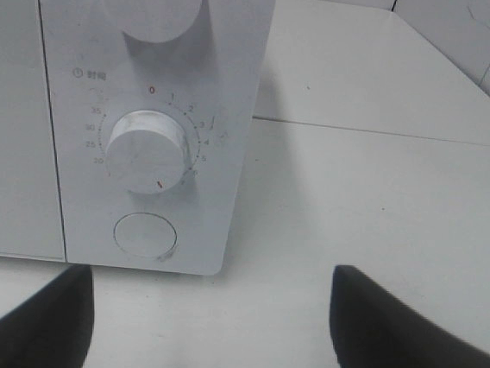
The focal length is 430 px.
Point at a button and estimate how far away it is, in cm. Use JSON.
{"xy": [145, 235], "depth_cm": 24.7}
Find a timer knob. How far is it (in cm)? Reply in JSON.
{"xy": [149, 151], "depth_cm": 19.3}
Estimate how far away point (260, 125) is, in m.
0.47
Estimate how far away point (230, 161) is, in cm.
21.6
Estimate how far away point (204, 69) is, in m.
0.19
